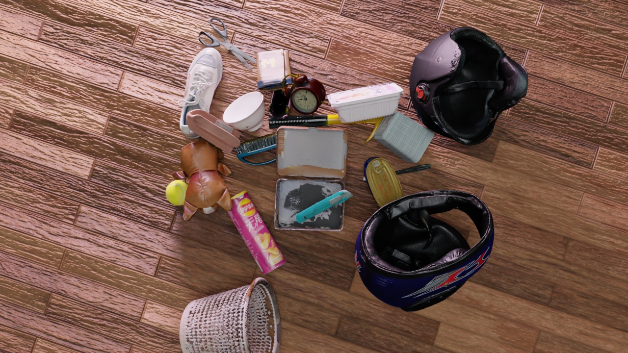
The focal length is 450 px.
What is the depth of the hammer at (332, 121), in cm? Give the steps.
Edge pixels: (268, 123), (377, 130)
True span across the view ≈ 28.2 cm
Apparent span = √((377 − 268)² + (130 − 123)²) = 109 px
Distance from the camera = focal length × true span ÷ apparent span = 450 × 28.2 ÷ 109 = 116.4 cm
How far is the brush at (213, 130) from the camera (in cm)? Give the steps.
Edge pixels: (186, 114), (239, 146)
True span across the view ≈ 15.1 cm
Apparent span = √((239 − 186)² + (146 − 114)²) = 62 px
Distance from the camera = focal length × true span ÷ apparent span = 450 × 15.1 ÷ 62 = 109.6 cm
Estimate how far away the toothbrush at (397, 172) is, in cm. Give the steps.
Edge pixels: (363, 171), (430, 168)
True span across the view ≈ 17.3 cm
Apparent span = √((430 − 363)² + (171 − 168)²) = 67 px
Distance from the camera = focal length × true span ÷ apparent span = 450 × 17.3 ÷ 67 = 116.2 cm
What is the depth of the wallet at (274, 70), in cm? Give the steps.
Edge pixels: (273, 50), (273, 90)
True span across the view ≈ 10.4 cm
Apparent span = 90 − 50 = 40 px
Distance from the camera = focal length × true span ÷ apparent span = 450 × 10.4 ÷ 40 = 117.0 cm
